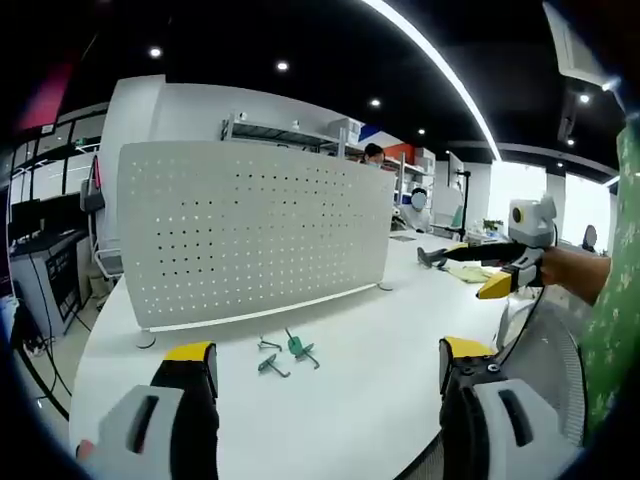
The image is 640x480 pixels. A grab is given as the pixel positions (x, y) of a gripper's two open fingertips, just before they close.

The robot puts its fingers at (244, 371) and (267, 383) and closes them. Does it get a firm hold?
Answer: No

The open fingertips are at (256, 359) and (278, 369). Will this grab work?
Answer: Yes

